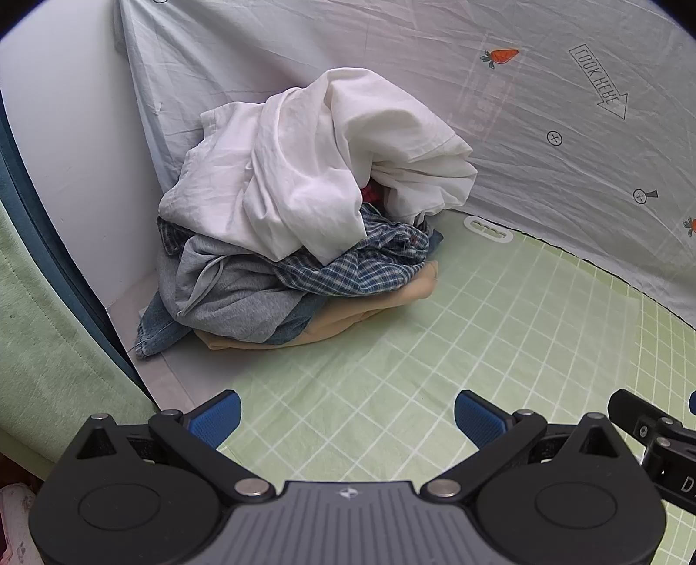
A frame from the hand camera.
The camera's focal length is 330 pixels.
Point x=191, y=294 — depth, in m?
about 0.33 meters
distance camera point x=390, y=185
(in m)
about 0.39 meters
does point x=300, y=171 exceed 0.6 meters in distance from the camera
no
how much further back is point x=153, y=264 compared to point x=331, y=247
(in m)
about 0.24 meters
From the camera, how far is point x=301, y=362, in m?
about 0.39 meters
Point x=463, y=55 is how far from the camera, in m?
about 0.40 meters
